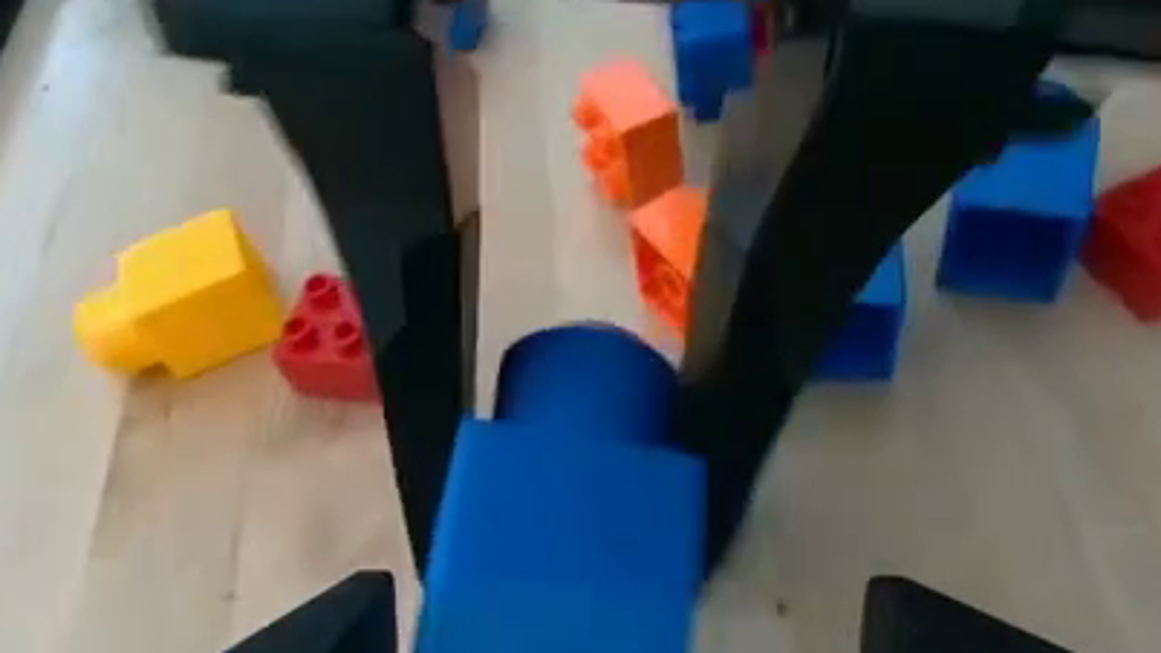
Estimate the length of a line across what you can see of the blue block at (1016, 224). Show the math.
Real size ≈ 3.8 cm
Opposite edges: (1005, 294), (1030, 143)
Size in the image = sqrt((1030 - 1005)^2 + (294 - 143)^2) = 153 px
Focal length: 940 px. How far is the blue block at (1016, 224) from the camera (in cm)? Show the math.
Depth = focal length * real size / size in the image = 940 * 3.8 / 153 = 23.3 cm
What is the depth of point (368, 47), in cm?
9.5
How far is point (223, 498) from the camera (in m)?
0.266
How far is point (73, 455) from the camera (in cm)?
28.7
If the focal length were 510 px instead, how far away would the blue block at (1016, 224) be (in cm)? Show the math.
Depth = focal length * real size / size in the image = 510 * 3.8 / 153 = 12.7 cm
